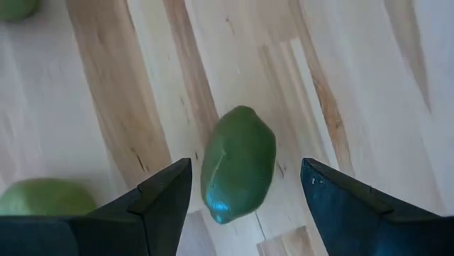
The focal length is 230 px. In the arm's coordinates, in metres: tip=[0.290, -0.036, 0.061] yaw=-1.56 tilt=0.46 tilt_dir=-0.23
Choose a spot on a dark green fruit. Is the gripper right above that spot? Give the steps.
Dark green fruit: pixel (240, 151)
Where the gripper would land: (240, 166)
Gap right in the image ≈ 0.000 m
Gap up in the image ≈ 0.008 m
Image right, in the arm's axes = (cos(yaw), sin(yaw)) = (cos(-1.56), sin(-1.56)) = (0.011, -1.000)
Image up, in the arm's axes = (-sin(yaw), cos(yaw)) = (1.000, 0.011)
Move = gap right · image right + gap up · image up = 0.000 · (0.011, -1.000) + 0.008 · (1.000, 0.011) = (0.008, 0.000) m
Target = tip + move = (0.290, -0.036) + (0.008, 0.000) = (0.298, -0.036) m
Distance to move = √(0.008² + 0.000²) = 0.008 m
Lined up (within 0.02 m)? 0.008 < 0.02, so yes
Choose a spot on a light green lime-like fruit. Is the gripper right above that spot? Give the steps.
Light green lime-like fruit: pixel (37, 196)
Where the gripper would land: (240, 166)
Gap right in the image ≈ -0.119 m
Gap up in the image ≈ -0.018 m
Image right, in the arm's axes = (cos(yaw), sin(yaw)) = (cos(-1.56), sin(-1.56)) = (0.011, -1.000)
Image up, in the arm's axes = (-sin(yaw), cos(yaw)) = (1.000, 0.011)
Move = gap right · image right + gap up · image up = -0.119 · (0.011, -1.000) + (-0.018) · (1.000, 0.011) = (-0.019, 0.119) m
Target = tip + move = (0.290, -0.036) + (-0.019, 0.119) = (0.271, 0.083) m
Distance to move = √((-0.019)² + 0.119²) = 0.121 m
Lined up (within 0.02 m)? 0.121 ≥ 0.02, so no
